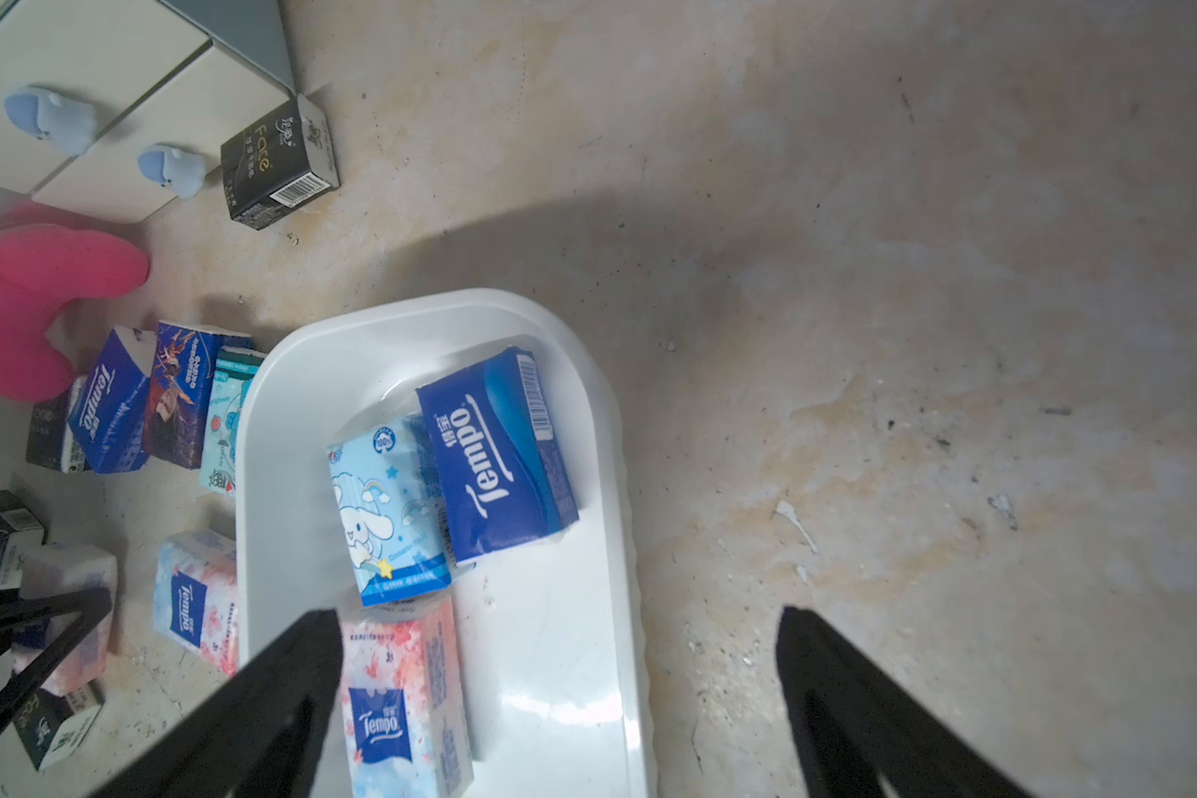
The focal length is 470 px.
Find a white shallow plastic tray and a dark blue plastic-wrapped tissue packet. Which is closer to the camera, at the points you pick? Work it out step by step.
White shallow plastic tray: pixel (545, 602), depth ≈ 21.3 cm
Dark blue plastic-wrapped tissue packet: pixel (484, 409), depth ≈ 18.8 cm
Compare the depths: 18.8 < 21.3
Closer: dark blue plastic-wrapped tissue packet
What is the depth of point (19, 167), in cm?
26.7
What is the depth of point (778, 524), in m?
0.184
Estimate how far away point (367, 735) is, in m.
0.201
